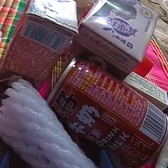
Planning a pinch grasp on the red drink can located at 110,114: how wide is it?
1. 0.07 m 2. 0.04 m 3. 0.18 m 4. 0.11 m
2
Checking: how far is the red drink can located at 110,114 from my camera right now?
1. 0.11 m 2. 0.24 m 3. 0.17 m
1
